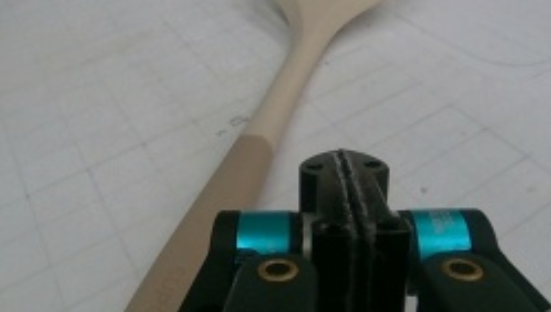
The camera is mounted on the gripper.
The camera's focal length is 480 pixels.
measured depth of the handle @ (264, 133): 20 cm
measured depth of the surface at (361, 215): 7 cm
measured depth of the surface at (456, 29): 25 cm
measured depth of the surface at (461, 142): 19 cm
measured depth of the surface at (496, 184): 17 cm
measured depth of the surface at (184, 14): 28 cm
